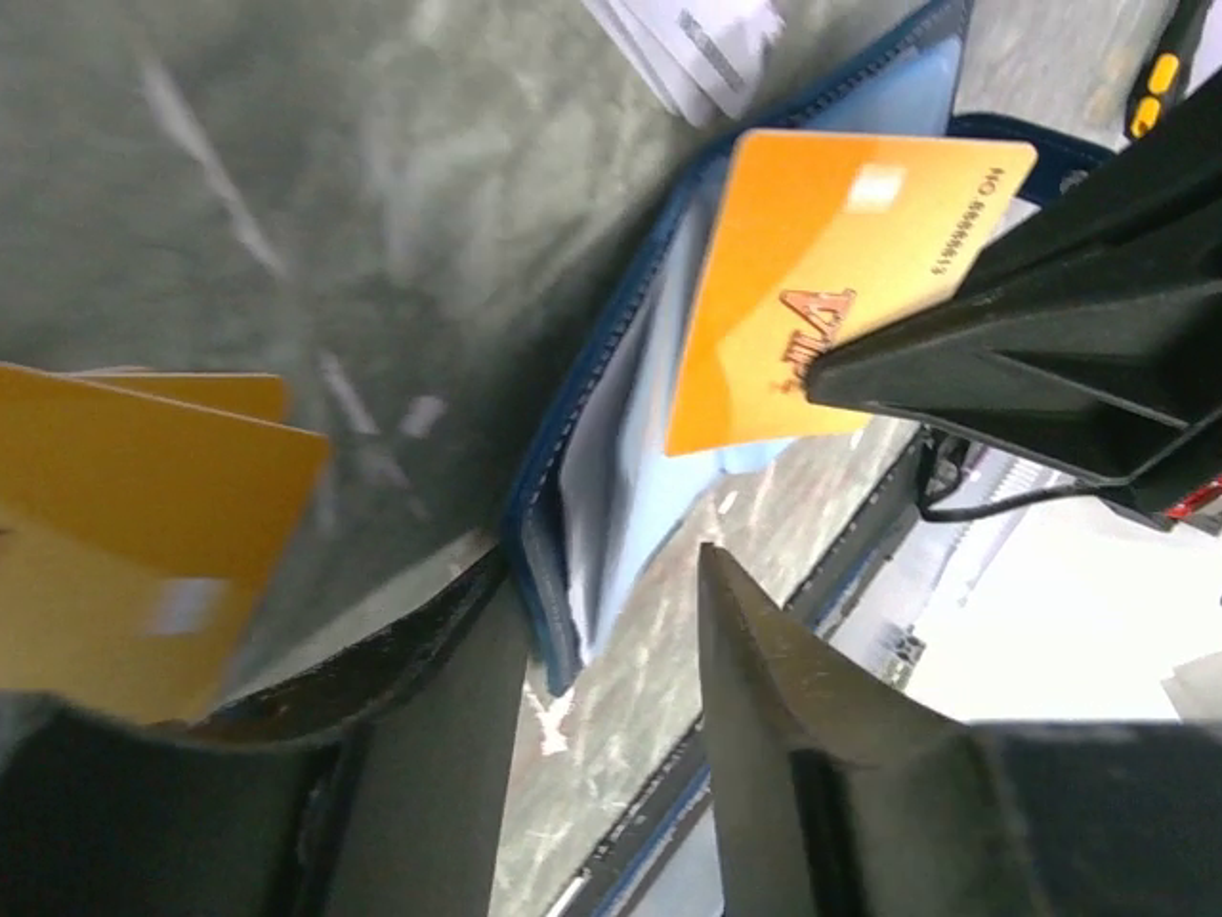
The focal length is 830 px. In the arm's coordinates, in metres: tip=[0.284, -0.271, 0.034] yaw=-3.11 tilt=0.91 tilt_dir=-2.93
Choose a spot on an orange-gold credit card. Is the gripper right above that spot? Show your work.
Orange-gold credit card: at (860, 214)
Where the gripper would land: (546, 518)
Error right in the picture ≈ 0.060 m
Error up in the picture ≈ 0.046 m
Picture right, in the arm's axes = (cos(yaw), sin(yaw)) = (cos(-3.11), sin(-3.11)) = (-1.000, -0.032)
Picture up, in the arm's axes = (-sin(yaw), cos(yaw)) = (0.032, -1.000)
Move = error right · picture right + error up · picture up = 0.060 · (-1.000, -0.032) + 0.046 · (0.032, -1.000) = (-0.059, -0.048) m
New position = tip + move = (0.284, -0.271) + (-0.059, -0.048) = (0.225, -0.319) m
Length of the move = √((-0.059)² + (-0.048)²) = 0.076 m
Lined up (within 0.02 m)? 0.076 ≥ 0.02, so no
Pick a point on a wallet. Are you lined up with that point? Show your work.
Wallet: at (606, 495)
Where the gripper would land: (546, 518)
Error right in the picture ≈ 0.019 m
Error up in the picture ≈ -0.009 m (as if seen from straight overhead; perspective puts the point's pixel above the landing spot)
Picture right, in the arm's axes = (cos(yaw), sin(yaw)) = (cos(-3.11), sin(-3.11)) = (-1.000, -0.032)
Picture up, in the arm's axes = (-sin(yaw), cos(yaw)) = (0.032, -1.000)
Move = error right · picture right + error up · picture up = 0.019 · (-1.000, -0.032) + (-0.009) · (0.032, -1.000) = (-0.019, 0.008) m
New position = tip + move = (0.284, -0.271) + (-0.019, 0.008) = (0.265, -0.263) m
Length of the move = √((-0.019)² + 0.008²) = 0.021 m
Lined up (within 0.02 m)? 0.021 ≥ 0.02, so no
